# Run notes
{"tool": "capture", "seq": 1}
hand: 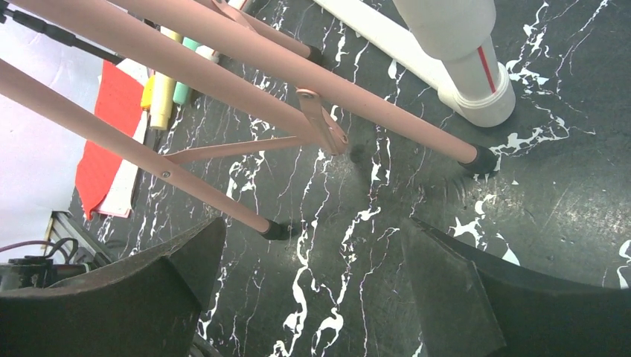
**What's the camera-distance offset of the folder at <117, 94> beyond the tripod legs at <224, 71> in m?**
The gap is 0.475 m.

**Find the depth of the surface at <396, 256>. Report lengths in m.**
Somewhere near 0.263 m.

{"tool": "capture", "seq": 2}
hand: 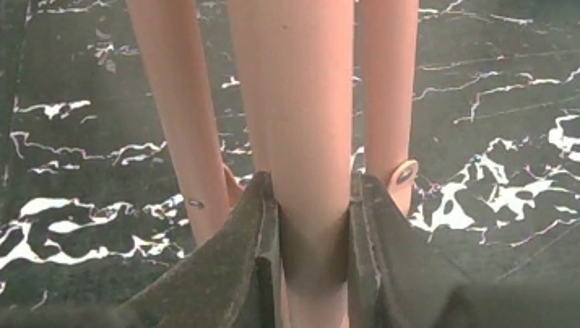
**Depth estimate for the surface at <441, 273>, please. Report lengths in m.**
Approximately 0.090 m.

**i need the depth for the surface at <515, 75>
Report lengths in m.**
Its depth is about 0.424 m.

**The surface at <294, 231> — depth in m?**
Roughly 0.131 m from the viewpoint.

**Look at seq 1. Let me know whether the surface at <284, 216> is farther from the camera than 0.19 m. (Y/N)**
Y

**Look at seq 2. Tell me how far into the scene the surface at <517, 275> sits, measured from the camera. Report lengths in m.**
Close to 0.359 m.

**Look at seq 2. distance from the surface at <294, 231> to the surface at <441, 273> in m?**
I get 0.045 m.

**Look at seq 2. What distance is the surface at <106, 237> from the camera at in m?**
I'd estimate 0.380 m.

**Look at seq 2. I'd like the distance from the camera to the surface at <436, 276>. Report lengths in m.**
I'd estimate 0.089 m.

